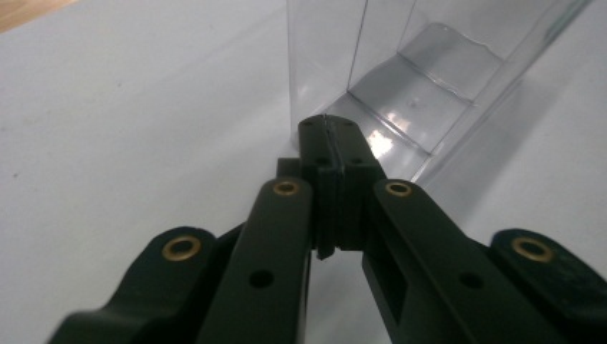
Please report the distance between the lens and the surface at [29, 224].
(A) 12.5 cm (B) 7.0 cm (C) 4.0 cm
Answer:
(A) 12.5 cm
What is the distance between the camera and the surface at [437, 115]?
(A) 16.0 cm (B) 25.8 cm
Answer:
(A) 16.0 cm
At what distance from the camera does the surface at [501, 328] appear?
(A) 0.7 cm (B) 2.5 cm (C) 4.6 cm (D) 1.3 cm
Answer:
(C) 4.6 cm
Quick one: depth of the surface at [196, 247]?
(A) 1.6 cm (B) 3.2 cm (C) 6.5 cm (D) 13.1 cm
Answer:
(C) 6.5 cm
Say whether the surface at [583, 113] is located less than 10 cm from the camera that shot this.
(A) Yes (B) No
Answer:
(B) No
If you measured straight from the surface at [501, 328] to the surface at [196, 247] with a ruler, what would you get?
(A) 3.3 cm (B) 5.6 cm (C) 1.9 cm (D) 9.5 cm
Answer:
(B) 5.6 cm
